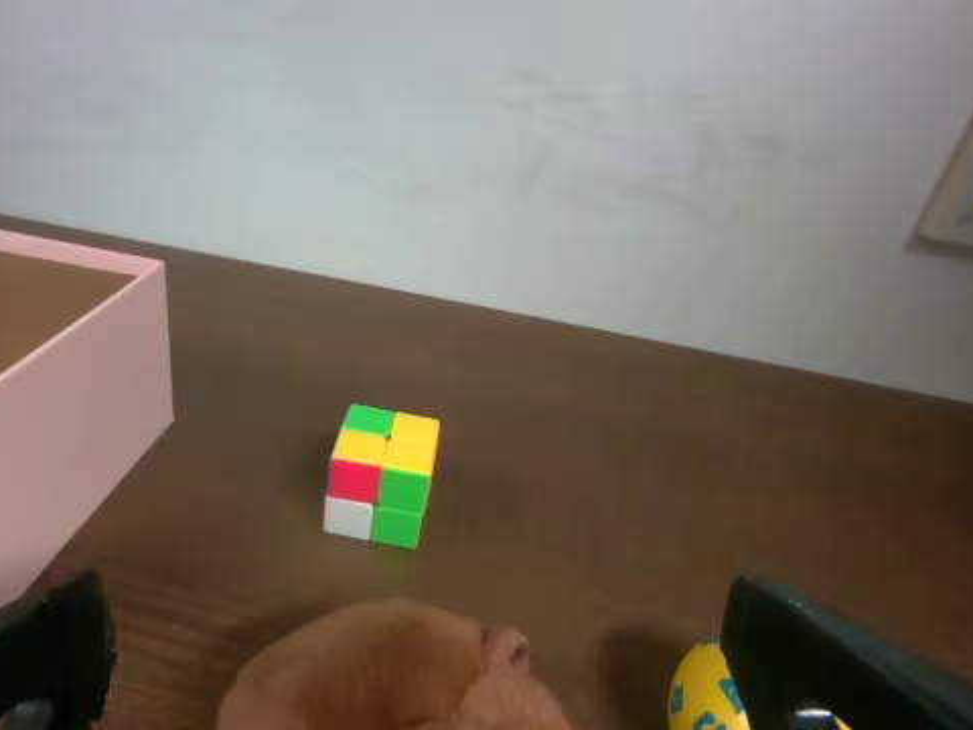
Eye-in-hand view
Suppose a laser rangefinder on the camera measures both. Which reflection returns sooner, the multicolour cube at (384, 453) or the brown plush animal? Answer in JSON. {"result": "the brown plush animal"}
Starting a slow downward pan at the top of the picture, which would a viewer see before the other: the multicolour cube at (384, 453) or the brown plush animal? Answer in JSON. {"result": "the multicolour cube"}
